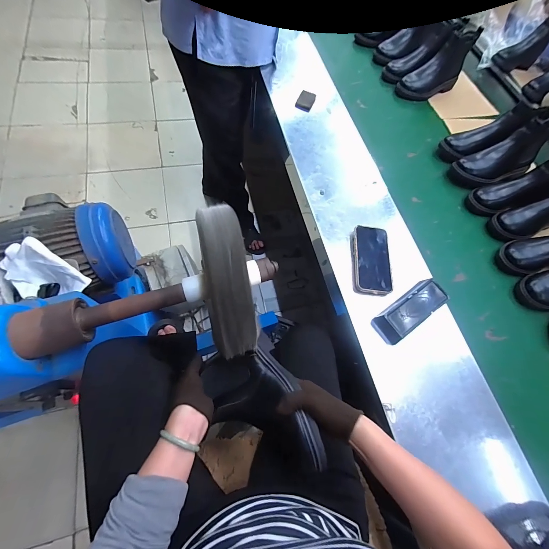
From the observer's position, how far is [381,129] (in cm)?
86.9

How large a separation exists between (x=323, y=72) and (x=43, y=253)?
0.966 meters

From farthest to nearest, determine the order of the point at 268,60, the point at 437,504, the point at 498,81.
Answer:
the point at 498,81 > the point at 268,60 > the point at 437,504

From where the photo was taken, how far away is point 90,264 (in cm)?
64.8

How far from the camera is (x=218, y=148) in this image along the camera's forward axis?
1.043 m

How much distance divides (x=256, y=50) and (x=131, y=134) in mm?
1264

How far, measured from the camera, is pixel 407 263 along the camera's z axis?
62.2 cm

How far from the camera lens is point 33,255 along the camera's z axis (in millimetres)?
548

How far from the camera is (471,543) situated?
0.992 ft

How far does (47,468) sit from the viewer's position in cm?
99.9

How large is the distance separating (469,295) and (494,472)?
0.346 m

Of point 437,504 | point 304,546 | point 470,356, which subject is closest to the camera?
point 304,546

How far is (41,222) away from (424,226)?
94.5cm

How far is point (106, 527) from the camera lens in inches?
12.31

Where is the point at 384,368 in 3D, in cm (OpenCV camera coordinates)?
(21.3, 18.2, 52.1)

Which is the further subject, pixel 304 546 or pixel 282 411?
pixel 282 411

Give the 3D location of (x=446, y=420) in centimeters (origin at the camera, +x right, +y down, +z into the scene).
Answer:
(31.7, 26.9, 49.4)

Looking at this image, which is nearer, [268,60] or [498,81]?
[268,60]

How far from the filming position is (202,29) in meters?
0.710

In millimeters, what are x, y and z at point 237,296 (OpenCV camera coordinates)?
(-50, 30, 368)

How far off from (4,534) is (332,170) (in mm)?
1599

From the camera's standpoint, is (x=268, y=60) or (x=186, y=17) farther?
(x=268, y=60)

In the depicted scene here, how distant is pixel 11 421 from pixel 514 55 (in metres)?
2.069
